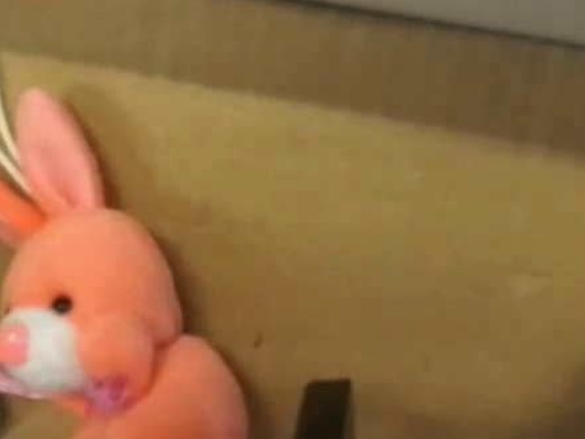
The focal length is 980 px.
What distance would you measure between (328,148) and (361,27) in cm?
2.5

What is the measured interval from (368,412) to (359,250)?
0.035 meters

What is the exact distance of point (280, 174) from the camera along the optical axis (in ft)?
0.676

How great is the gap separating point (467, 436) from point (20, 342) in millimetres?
89

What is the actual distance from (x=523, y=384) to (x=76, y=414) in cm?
9.8

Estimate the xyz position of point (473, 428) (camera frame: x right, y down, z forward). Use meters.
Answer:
(0.038, 0.044, 0.199)

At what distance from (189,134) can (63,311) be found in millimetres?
44

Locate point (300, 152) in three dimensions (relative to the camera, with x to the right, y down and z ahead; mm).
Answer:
(2, -13, 204)

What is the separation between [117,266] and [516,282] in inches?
3.10

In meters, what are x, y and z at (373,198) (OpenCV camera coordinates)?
(0.017, -0.004, 0.200)

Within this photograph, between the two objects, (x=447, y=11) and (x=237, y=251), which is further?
(x=237, y=251)

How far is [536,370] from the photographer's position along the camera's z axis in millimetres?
193

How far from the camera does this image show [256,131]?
0.207 meters

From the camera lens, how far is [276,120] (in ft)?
0.672

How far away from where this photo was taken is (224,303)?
0.213 metres

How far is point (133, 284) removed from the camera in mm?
200

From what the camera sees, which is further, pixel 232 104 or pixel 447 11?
pixel 232 104

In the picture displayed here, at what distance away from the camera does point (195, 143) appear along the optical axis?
0.211 m

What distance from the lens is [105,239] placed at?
0.664ft

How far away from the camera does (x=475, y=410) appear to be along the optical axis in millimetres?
198

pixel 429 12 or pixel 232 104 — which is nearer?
pixel 429 12
